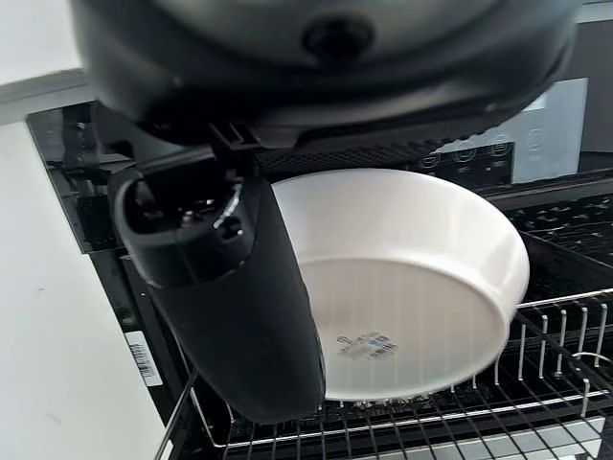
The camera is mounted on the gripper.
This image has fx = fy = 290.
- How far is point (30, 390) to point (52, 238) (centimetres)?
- About 14.6 cm
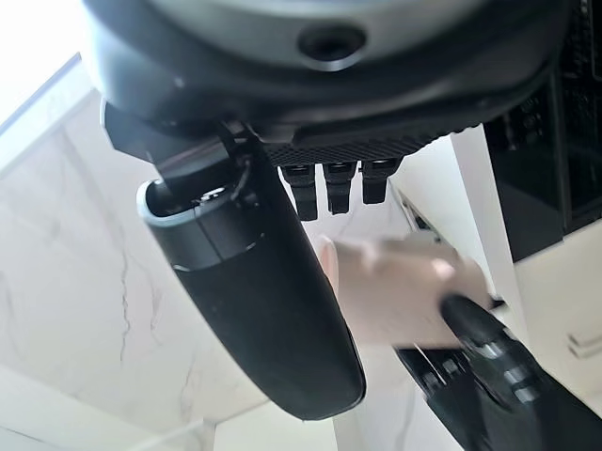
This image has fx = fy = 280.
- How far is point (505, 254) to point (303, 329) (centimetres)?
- About 49.2 cm
